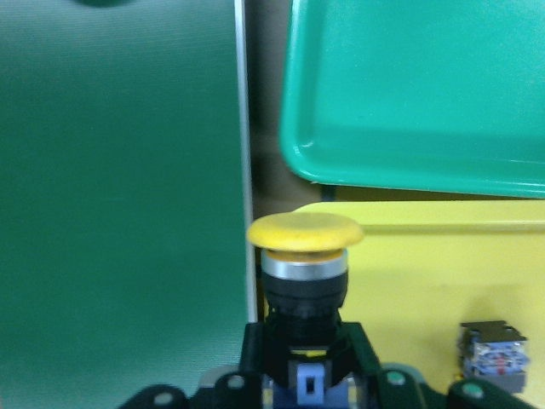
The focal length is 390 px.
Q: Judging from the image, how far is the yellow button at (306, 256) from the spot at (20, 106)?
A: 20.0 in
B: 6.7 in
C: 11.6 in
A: B
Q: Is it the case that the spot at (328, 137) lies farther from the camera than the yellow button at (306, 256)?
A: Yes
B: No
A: A
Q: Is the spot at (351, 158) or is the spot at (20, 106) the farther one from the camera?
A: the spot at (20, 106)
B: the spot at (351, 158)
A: B
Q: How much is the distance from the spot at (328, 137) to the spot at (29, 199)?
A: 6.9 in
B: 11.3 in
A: A
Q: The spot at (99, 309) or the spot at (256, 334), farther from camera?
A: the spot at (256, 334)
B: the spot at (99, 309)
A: B
